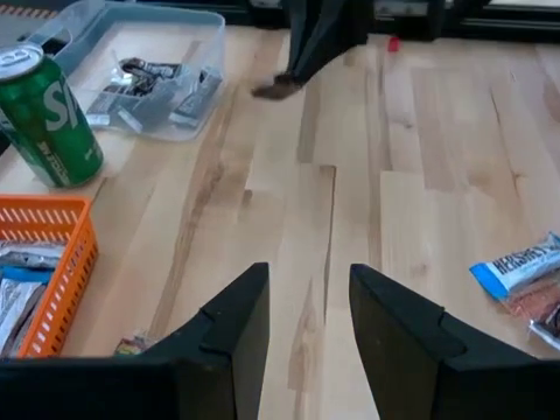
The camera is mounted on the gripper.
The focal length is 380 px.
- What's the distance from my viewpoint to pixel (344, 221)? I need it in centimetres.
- 35 centimetres
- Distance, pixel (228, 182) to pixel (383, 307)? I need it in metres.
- 0.31 metres
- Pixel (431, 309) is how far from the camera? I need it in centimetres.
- 8 centimetres
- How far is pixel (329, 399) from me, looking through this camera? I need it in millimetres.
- 254 millimetres
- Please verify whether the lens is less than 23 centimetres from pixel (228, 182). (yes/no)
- no
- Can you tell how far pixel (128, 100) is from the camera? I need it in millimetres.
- 407 millimetres
